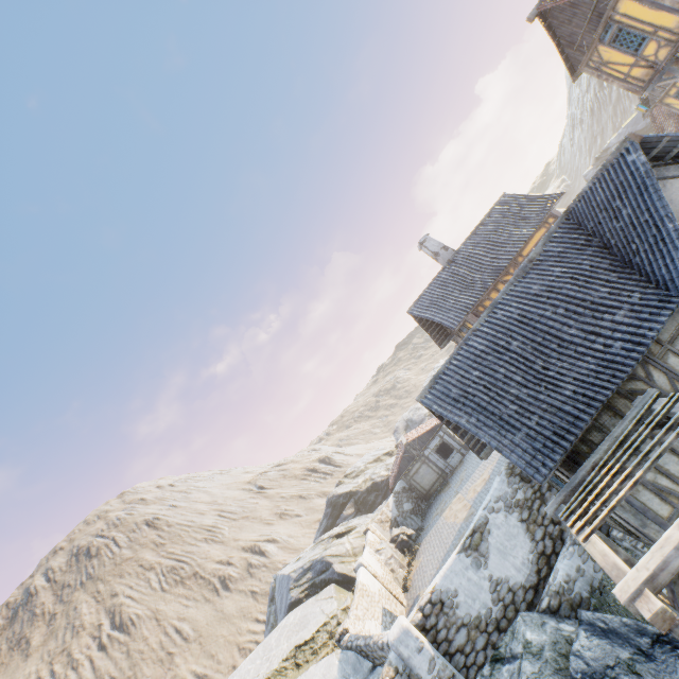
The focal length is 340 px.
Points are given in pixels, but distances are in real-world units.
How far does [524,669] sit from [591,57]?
23.1 metres

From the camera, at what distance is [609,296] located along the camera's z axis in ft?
28.5

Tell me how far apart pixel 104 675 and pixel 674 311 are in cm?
6614

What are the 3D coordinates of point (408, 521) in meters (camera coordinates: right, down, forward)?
(5.50, 14.41, 26.89)

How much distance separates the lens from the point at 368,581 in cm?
1800

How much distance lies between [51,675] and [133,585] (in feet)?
39.4

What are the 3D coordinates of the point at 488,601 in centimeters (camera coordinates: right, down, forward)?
(404, 710, 921)

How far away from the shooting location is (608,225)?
9.28 m

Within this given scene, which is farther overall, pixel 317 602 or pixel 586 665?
pixel 317 602

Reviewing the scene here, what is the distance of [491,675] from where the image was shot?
23.7 feet

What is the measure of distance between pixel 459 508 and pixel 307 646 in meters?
11.3

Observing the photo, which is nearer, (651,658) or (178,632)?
(651,658)

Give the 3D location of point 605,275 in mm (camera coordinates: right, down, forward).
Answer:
(7143, -1725, 9125)

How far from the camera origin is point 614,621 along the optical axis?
667 centimetres

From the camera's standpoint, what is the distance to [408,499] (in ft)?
94.0

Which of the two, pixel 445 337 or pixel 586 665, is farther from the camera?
pixel 445 337

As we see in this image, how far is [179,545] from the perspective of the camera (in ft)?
198

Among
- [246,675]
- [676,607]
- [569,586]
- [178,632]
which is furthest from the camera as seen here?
[178,632]

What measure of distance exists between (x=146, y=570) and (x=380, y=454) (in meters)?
45.4

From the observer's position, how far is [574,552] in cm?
898

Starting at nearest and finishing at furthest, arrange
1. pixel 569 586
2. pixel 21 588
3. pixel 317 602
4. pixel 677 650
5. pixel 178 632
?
pixel 677 650
pixel 569 586
pixel 317 602
pixel 178 632
pixel 21 588

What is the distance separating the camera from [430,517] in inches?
1023

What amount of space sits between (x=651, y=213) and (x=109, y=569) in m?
84.2
